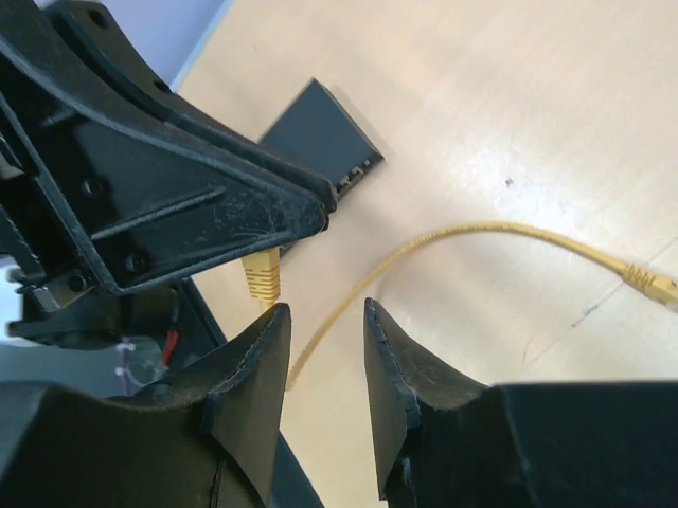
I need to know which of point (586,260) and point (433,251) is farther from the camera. point (433,251)
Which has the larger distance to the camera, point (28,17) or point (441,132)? point (441,132)
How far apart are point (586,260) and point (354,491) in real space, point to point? around 24.6 cm
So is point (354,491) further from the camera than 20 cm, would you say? yep
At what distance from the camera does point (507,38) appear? around 31.1 cm
